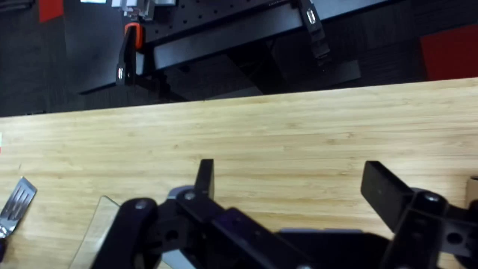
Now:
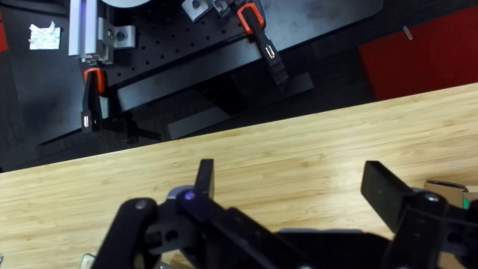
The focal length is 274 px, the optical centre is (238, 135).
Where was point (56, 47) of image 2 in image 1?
[104, 1]
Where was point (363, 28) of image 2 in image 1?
[429, 17]
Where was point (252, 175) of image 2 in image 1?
[272, 146]
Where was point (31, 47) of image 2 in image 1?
[82, 0]
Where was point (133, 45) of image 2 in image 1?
[173, 2]
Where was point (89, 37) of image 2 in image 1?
out of view
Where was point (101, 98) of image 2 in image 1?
[137, 53]
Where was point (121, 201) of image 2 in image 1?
[142, 155]
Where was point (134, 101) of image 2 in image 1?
[168, 60]
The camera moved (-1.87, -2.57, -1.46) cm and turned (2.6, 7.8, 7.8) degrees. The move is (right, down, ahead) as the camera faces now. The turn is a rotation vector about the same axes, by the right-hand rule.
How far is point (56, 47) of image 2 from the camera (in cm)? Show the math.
Match in image 1: (104, 1)
Lens distortion: small
Without the rotation = (104, 1) rotated by (-2.6, -7.8, -7.8) degrees = (40, 29)
Parallax in y = 29 − 47 = -18 px
Pixels from centre = 29 − 135 = -106 px
Depth = (focal length × move down − pixels from centre × move ahead) ÷ parallax = (274 × (-2.57) − (-106) × (-1.46)) ÷ (-18) = (-704.18 − 154.76) ÷ (-18) = -858.94 ÷ (-18) = 47.7 cm
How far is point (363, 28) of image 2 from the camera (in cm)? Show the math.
Match in image 1: (429, 17)
Lens distortion: small
Without the rotation = (429, 17) rotated by (-2.6, -7.8, -7.8) degrees = (360, 20)
Parallax in y = 20 − 28 = -8 px, too small to triangulate
Estimated depth ≈ 110.7 cm
